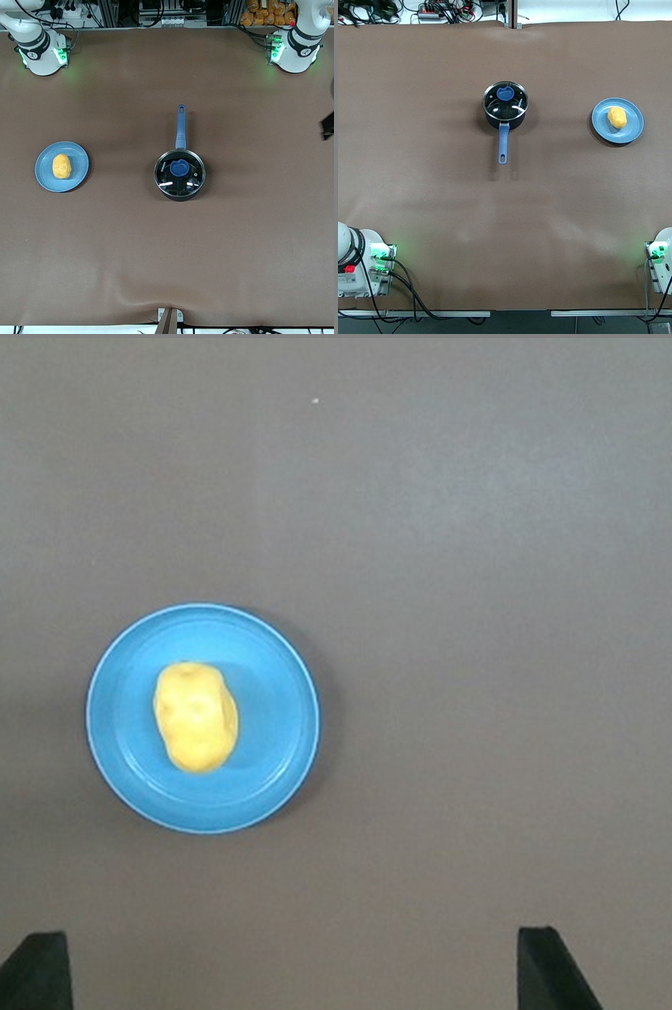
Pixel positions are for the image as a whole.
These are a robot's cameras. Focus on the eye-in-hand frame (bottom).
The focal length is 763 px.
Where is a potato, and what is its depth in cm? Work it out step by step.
Location: (197, 714)
Edges: (196, 663), (196, 773)
Apparent size = 773 − 663 = 110 px
True size ≈ 8.9 cm
Distance = focal length × true size ÷ apparent size = 763 × 8.9 ÷ 110 = 61.7 cm
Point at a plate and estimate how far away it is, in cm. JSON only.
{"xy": [283, 724], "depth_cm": 64.8}
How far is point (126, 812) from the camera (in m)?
0.674
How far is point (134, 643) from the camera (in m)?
0.641
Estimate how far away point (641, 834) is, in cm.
66.6
